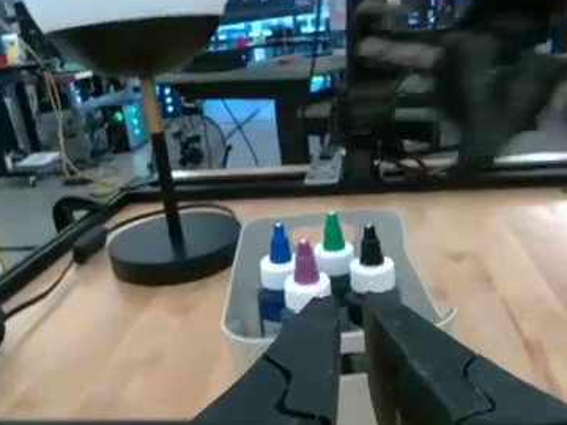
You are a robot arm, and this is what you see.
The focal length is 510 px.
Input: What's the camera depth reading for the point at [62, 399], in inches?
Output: 14.9 inches
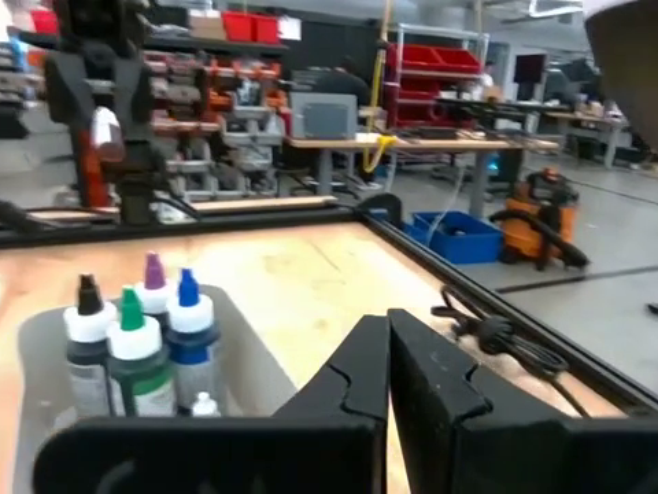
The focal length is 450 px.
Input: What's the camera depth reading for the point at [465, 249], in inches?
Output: 107.1 inches
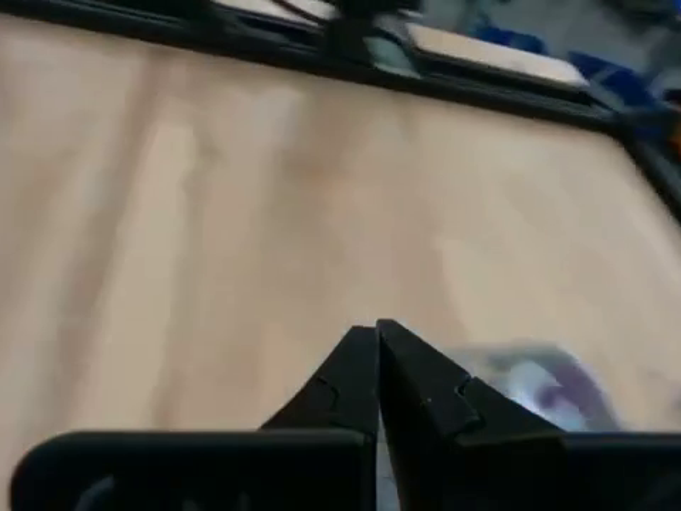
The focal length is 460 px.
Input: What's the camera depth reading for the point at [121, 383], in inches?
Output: 9.4 inches
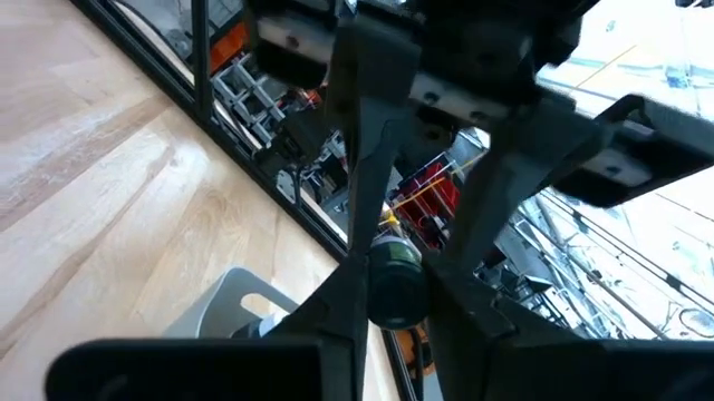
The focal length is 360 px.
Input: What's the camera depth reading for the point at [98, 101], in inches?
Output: 15.6 inches
